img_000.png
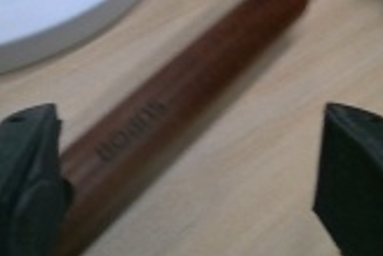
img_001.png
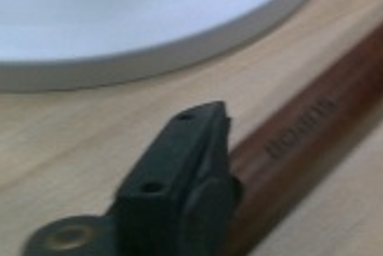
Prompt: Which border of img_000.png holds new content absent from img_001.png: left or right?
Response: right

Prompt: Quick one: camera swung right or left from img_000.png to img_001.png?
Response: left

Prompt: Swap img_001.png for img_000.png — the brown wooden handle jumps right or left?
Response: left

